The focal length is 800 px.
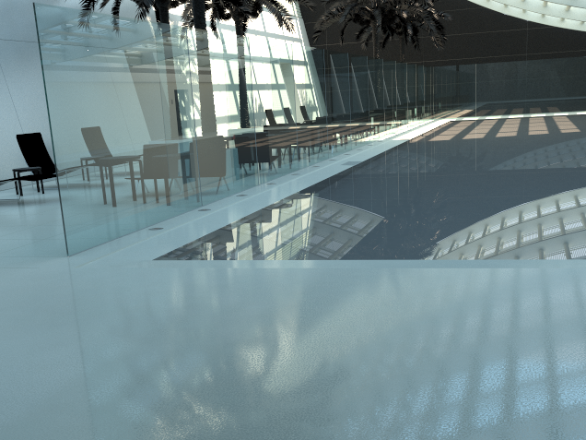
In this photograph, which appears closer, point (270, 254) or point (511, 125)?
point (270, 254)

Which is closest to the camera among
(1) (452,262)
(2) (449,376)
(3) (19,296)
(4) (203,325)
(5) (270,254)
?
(2) (449,376)

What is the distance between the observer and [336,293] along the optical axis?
257 inches

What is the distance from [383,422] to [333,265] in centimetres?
400

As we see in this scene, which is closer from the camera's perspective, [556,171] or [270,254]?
[270,254]

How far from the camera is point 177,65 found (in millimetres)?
11946

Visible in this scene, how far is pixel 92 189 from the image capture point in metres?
9.51

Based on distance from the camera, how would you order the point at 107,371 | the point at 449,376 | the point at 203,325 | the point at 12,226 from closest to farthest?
1. the point at 449,376
2. the point at 107,371
3. the point at 203,325
4. the point at 12,226

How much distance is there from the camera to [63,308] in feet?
21.6

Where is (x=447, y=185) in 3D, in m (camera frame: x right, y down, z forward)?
(2.63, -0.56, 13.88)

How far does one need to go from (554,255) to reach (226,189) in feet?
23.2

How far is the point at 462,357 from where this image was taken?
476cm

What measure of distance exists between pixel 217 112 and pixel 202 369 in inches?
356

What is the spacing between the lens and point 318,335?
5.39 m

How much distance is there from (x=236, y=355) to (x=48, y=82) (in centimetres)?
488

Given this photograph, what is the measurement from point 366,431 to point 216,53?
34.3 feet

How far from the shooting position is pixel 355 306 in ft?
20.0

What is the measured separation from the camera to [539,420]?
12.4ft

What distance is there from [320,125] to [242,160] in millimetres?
5758

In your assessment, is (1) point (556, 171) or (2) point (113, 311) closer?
(2) point (113, 311)

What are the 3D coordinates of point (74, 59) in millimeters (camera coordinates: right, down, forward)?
(-2441, -1763, 9257)

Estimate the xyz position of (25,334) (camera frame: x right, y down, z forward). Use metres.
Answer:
(-1.97, 0.84, 5.84)

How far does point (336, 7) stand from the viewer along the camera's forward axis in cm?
3364
